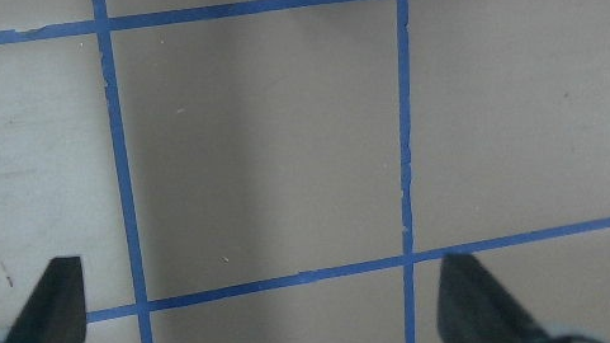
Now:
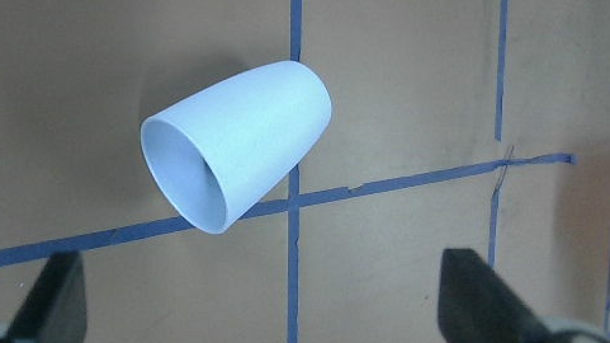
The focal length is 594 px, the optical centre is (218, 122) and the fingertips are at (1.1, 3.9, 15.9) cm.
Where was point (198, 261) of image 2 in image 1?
[307, 36]
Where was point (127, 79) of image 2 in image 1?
out of view
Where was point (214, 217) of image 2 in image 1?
out of view
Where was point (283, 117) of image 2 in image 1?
out of view
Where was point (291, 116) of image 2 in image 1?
out of view
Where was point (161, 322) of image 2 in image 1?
[275, 84]
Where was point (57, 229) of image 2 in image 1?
[186, 0]
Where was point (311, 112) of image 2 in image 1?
out of view
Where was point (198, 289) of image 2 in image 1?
[308, 60]
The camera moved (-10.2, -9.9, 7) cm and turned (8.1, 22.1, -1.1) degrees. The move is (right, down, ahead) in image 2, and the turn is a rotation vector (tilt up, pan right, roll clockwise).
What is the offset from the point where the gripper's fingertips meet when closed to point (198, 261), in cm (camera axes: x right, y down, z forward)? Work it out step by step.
Same point in image 1: (307, 36)
Lens distortion: small
With the camera's turn undone = (307, 36) rotated by (-8.1, -22.1, 1.1) degrees = (75, 120)
Disparity in y = 120 − 261 = -141 px
Pixels from centre = 120 − 122 = -2 px
Depth = (focal length × move down − pixels from centre × move ahead) ÷ disparity = (594 × (-9.9) − (-2) × 7) ÷ (-141) = (-5880.6 − (-14)) ÷ (-141) = -5866.6 ÷ (-141) = 41.6 cm
Right of the camera = (x − centre x) × depth ÷ focal length = (198 − 218) × 41.6 ÷ 594 = -1.4 cm
Down from the camera = (y − centre y) × depth ÷ focal length = (261 − 122) × 41.6 ÷ 594 = 9.7 cm
Offset = (right, down, depth) − fingertips = (-1.4, 9.7, 41.6) − (1.1, 3.9, 15.9) = (-2.5, 5.8, 25.7) cm
Between the fingers? no
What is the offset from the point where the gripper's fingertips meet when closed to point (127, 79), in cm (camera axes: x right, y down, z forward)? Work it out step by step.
Same point in image 1: out of view, so can't triangulate
Depth by eye ≈ 37.4 cm
Right of the camera = (x − centre x) × depth ÷ focal length = (127 − 218) × 37.4 ÷ 594 = -5.7 cm
Down from the camera = (y − centre y) × depth ÷ focal length = (79 − 122) × 37.4 ÷ 594 = -2.7 cm
Offset = (right, down, depth) − fingertips = (-5.7, -2.7, 37.4) − (1.1, 3.9, 15.9) = (-6.8, -6.6, 21.5) cm
Between the fingers? no
